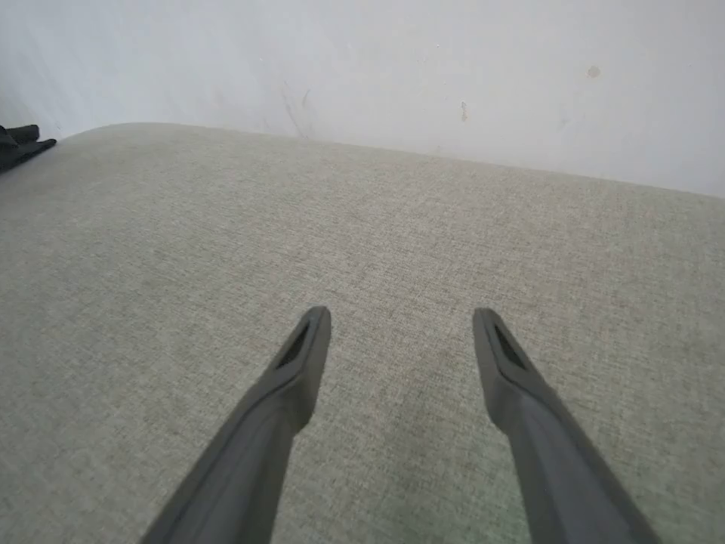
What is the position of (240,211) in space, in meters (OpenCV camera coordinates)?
(-0.079, -0.039, 0.250)

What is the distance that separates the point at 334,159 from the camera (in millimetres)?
316

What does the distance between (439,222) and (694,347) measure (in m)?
0.13

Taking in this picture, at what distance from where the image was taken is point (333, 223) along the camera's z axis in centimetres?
22.5

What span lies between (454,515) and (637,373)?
3.27 inches

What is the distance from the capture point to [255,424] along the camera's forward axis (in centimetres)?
7.3

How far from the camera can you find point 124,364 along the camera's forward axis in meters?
0.16

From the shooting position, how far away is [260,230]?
0.749ft

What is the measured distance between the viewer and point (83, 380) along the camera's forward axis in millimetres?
161

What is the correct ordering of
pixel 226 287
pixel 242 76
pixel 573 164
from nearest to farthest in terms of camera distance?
1. pixel 226 287
2. pixel 573 164
3. pixel 242 76

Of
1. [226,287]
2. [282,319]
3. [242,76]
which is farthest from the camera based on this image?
[242,76]

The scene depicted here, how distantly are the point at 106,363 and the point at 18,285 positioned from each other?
106mm

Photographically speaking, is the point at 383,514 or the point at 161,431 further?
the point at 161,431

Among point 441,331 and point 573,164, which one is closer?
point 441,331

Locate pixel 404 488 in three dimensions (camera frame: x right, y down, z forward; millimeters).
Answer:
(12, 64, 109)

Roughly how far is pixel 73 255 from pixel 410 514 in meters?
0.24

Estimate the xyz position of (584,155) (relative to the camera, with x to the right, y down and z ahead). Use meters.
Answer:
(0.225, -0.119, 0.356)

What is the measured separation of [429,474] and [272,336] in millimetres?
84

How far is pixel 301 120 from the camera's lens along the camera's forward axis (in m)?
0.54

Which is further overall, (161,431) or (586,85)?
(586,85)

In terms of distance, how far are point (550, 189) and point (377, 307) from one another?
0.16 metres

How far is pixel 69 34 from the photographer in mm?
708

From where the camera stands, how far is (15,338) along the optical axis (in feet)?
0.61
